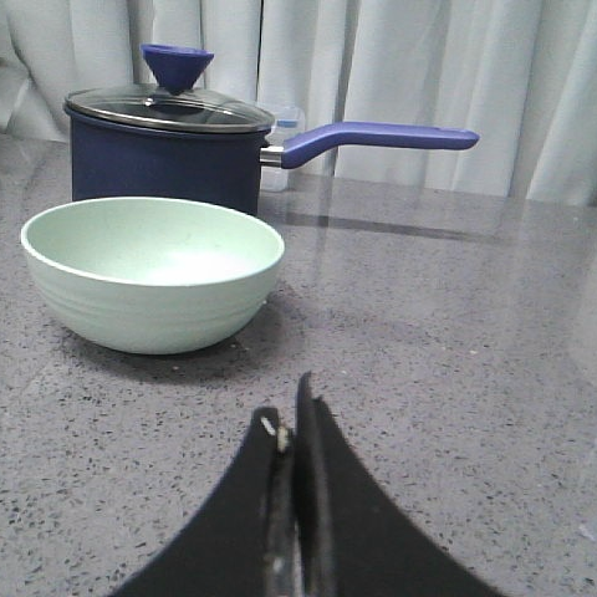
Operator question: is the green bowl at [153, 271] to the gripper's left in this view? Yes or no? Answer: yes
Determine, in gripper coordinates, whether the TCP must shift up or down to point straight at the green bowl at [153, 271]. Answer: down
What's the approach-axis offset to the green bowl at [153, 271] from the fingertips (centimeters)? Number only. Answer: 26.3
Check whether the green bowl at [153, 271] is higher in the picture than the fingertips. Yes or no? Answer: yes
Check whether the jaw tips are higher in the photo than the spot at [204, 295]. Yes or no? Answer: no
